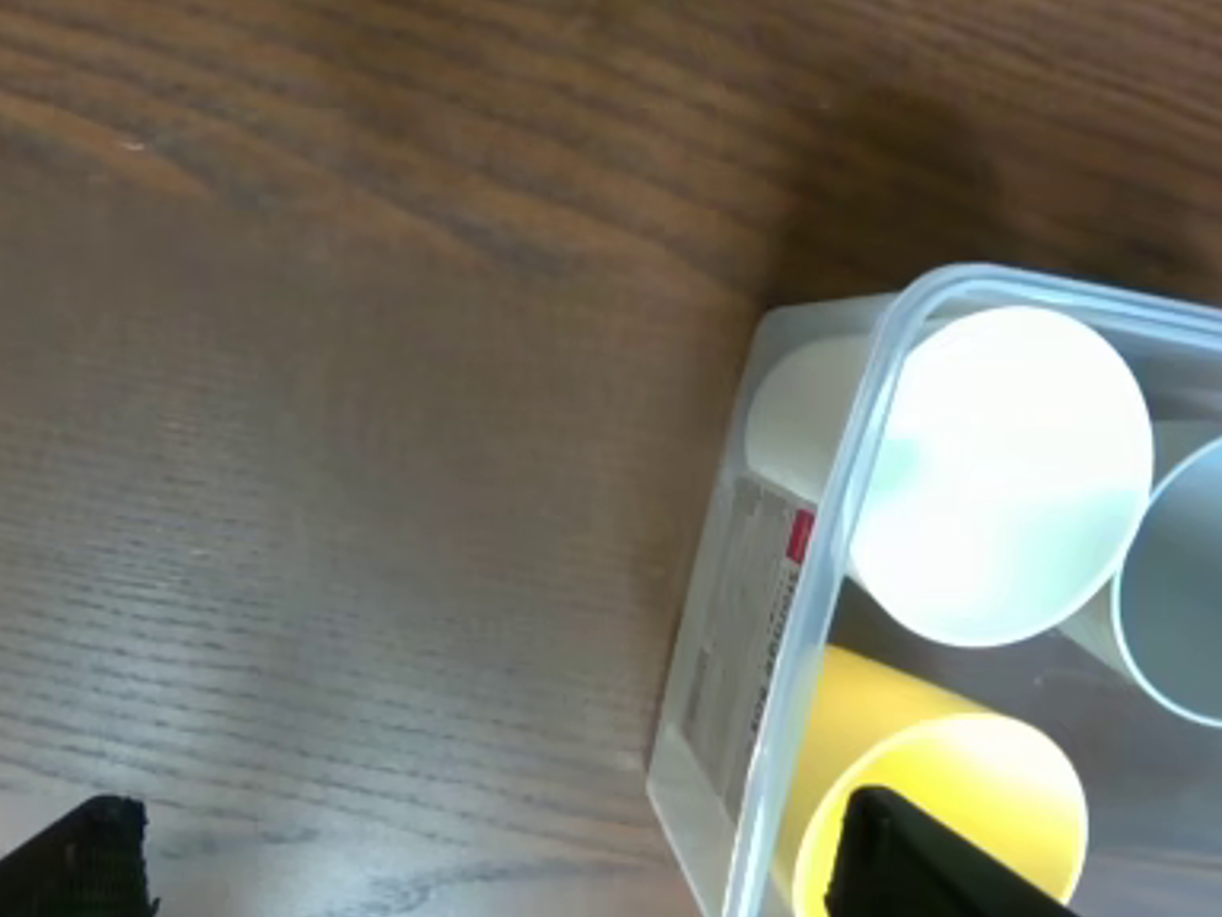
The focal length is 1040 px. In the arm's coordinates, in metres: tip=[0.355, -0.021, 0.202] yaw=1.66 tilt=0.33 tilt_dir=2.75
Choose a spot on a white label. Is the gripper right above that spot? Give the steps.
White label: at (739, 663)
Spot straight below the gripper: (350, 478)
Gap right in the picture ≈ 0.108 m
Gap up in the picture ≈ -0.050 m
Picture right, in the arm's axes = (cos(yaw), sin(yaw)) = (cos(1.66), sin(1.66)) = (-0.089, 0.996)
Picture up, in the arm's axes = (-sin(yaw), cos(yaw)) = (-0.996, -0.089)
Move = gap right * picture right + gap up * picture up = 0.108 * (-0.089, 0.996) + (-0.050) * (-0.996, -0.089) = (0.040, 0.112) m
Target = tip + move = (0.355, -0.021) + (0.040, 0.112) = (0.395, 0.091) m
Distance to move = sqrt(0.040^2 + 0.112^2) = 0.119 m
Lined up (within 0.02 m)? 0.119 >= 0.02, so no
